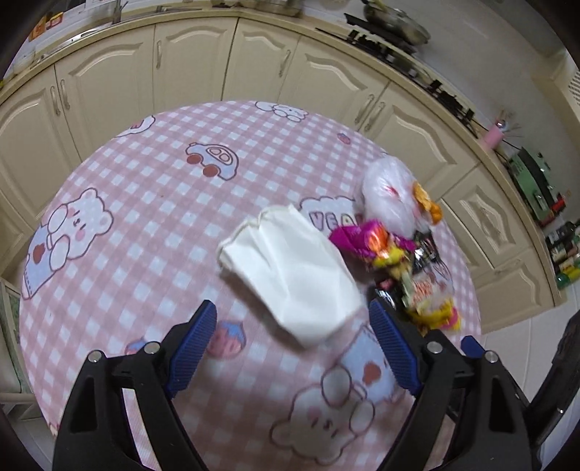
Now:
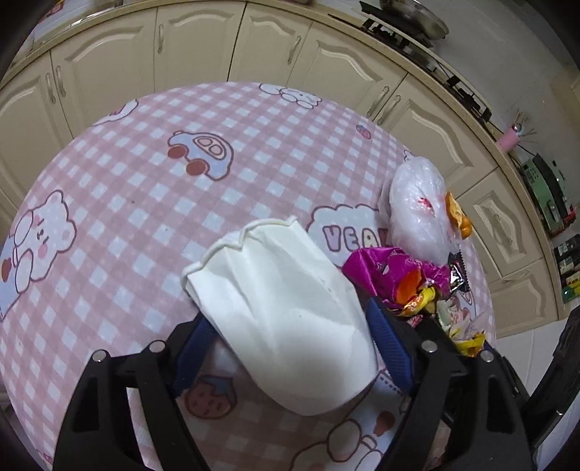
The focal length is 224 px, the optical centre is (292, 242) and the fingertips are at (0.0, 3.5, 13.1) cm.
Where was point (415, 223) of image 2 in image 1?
[383, 205]
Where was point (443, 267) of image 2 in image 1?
[409, 240]
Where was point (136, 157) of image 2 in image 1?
[161, 162]
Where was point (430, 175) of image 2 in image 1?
[396, 169]
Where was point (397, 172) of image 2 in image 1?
[369, 168]
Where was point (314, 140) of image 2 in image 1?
[301, 147]
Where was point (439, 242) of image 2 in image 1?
[405, 220]
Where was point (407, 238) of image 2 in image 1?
[377, 217]
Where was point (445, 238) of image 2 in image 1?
[410, 218]
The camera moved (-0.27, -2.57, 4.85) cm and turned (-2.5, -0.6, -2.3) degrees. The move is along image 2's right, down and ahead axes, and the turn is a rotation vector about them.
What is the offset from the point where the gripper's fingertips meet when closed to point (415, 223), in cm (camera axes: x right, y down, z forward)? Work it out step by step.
In image 1: (383, 205)
Lens distortion: too large to triangulate
Depth by eye ≈ 14.5 cm
Right of the camera ≈ 9.0 cm
Down from the camera ≈ -1.4 cm
From the fingertips = (right, down, depth) - fingertips = (9.0, -1.4, 14.5) - (0.0, 3.5, 13.1) = (9.0, -4.9, 1.4) cm
If I closed now, would that point be between the fingertips? no
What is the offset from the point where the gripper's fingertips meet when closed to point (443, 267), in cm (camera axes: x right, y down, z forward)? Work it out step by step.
In image 1: (409, 240)
Lens distortion: too large to triangulate
Depth by eye ≈ 13.7 cm
Right of the camera ≈ 11.2 cm
Down from the camera ≈ 1.9 cm
From the fingertips = (right, down, depth) - fingertips = (11.2, 1.9, 13.7) - (0.0, 3.5, 13.1) = (11.2, -1.6, 0.6) cm
If I closed now, would that point be between the fingertips? no
